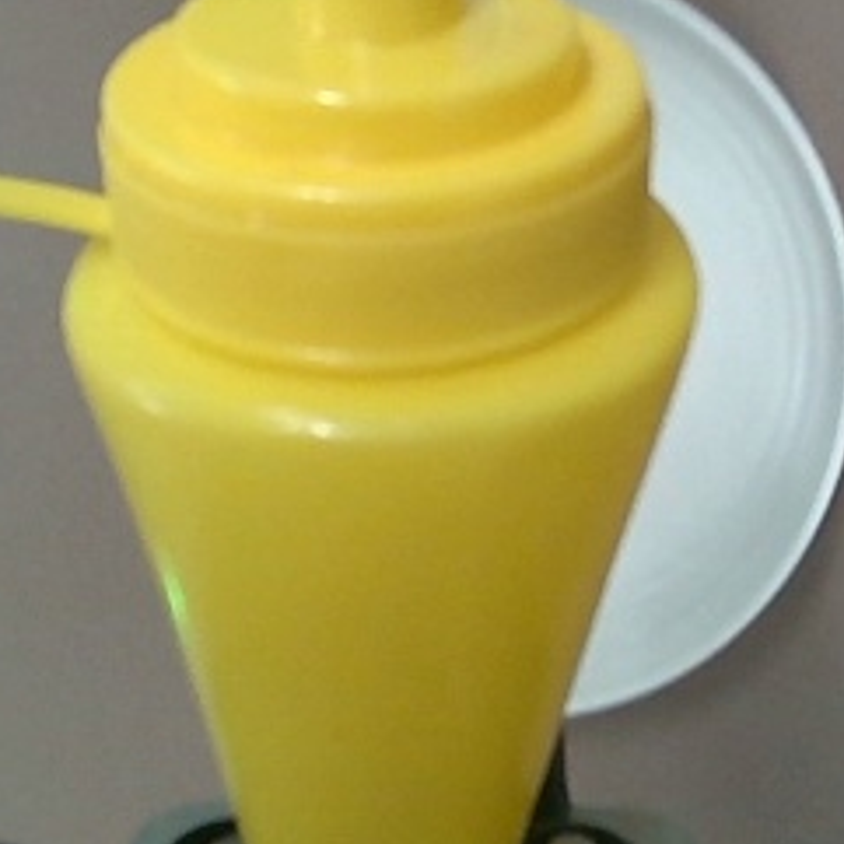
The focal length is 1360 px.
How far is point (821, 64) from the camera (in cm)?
34.4
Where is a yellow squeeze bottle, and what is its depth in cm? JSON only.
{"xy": [376, 316], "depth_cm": 7.8}
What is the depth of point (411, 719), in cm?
9.5
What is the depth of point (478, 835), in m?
0.103
